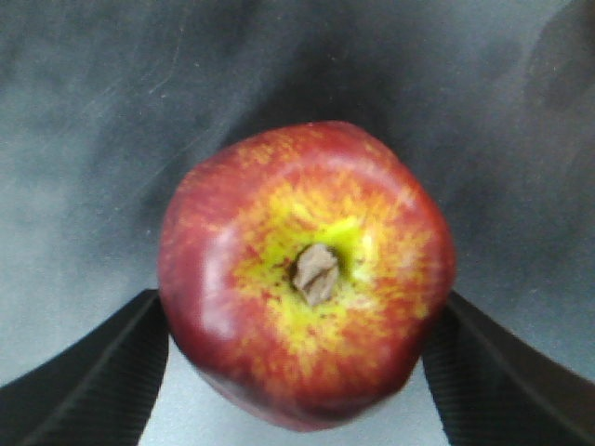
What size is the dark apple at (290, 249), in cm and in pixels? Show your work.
True span ≈ 6.5 cm
Edges: (228, 147), (382, 399)
Apparent span = √((382 - 228)² + (399 - 147)²) = 295 px
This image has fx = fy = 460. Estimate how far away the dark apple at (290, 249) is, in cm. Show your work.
Distance from the camera = focal length × true span / apparent span = 460 × 6.5 / 295 = 10.1 cm
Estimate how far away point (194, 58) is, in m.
0.168
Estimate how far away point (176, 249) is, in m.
0.099
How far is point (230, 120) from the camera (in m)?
0.167
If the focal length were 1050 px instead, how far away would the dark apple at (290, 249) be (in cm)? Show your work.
Distance from the camera = focal length × true span / apparent span = 1050 × 6.5 / 295 = 23.1 cm
